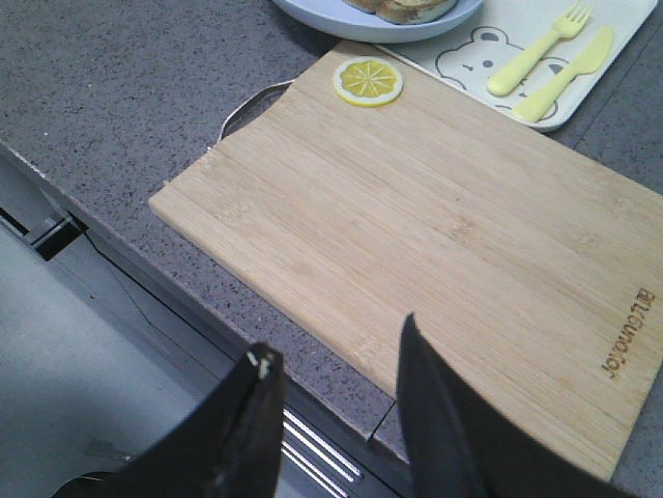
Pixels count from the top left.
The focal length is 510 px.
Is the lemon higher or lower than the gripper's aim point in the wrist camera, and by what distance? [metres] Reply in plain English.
Roughly 0.042 meters up.
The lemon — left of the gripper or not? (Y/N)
N
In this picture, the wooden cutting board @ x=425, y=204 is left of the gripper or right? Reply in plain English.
Going by the photo, right.
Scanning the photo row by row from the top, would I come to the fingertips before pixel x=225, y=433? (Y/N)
Y.
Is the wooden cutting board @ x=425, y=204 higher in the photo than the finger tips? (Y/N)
Y.
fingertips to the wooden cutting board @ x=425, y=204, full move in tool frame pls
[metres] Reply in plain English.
You'd move 0.065 meters right, 0.036 meters down and 0.253 meters forward.
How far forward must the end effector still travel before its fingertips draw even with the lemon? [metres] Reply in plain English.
Approximately 0.345 meters.
